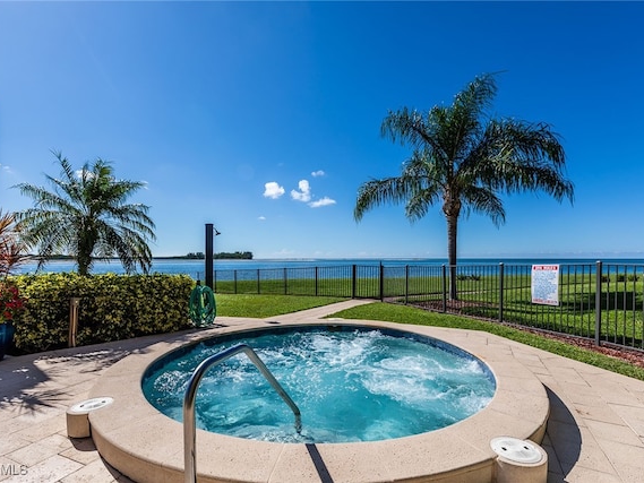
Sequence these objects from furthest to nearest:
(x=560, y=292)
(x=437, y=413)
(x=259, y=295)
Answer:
(x=259, y=295) > (x=560, y=292) > (x=437, y=413)

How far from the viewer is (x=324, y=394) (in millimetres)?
4551

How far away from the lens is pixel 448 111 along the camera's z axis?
1047 centimetres

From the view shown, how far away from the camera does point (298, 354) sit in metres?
6.15

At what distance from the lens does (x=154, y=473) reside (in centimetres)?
198

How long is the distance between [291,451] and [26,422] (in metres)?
2.64

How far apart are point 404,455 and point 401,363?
11.8ft

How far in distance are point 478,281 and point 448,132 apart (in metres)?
4.95

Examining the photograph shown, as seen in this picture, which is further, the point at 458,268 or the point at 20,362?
the point at 458,268

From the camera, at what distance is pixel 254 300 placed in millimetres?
11776

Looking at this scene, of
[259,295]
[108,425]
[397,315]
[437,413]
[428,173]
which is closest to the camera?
[108,425]

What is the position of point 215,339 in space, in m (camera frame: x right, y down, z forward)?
(-2.04, 1.89, 5.91)

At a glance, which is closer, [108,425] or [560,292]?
[108,425]

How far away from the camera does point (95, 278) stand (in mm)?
5736

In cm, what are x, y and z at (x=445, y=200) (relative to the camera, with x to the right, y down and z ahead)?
(427, -142, 1098)

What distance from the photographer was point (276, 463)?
1.98m

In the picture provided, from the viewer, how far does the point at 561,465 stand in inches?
92.3

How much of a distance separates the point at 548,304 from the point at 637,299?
5590mm

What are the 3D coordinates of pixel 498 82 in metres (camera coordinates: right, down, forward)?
(5.59, -5.06, 10.09)

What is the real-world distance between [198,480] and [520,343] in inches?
232

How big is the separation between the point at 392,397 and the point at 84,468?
3505 millimetres

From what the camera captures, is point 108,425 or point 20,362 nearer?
point 108,425

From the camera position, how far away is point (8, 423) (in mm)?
2771
